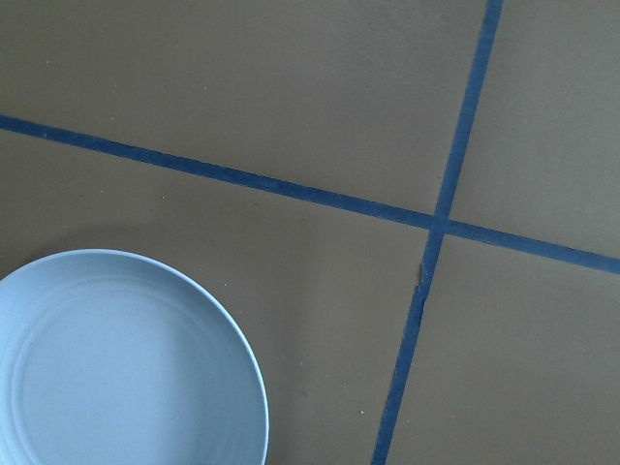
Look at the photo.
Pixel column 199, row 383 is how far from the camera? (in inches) 12.6 inches
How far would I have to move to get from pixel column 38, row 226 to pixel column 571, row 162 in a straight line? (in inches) 14.9 inches
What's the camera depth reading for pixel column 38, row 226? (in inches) 12.9 inches
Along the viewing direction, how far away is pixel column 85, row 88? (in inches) 12.6 inches
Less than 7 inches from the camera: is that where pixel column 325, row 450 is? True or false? false
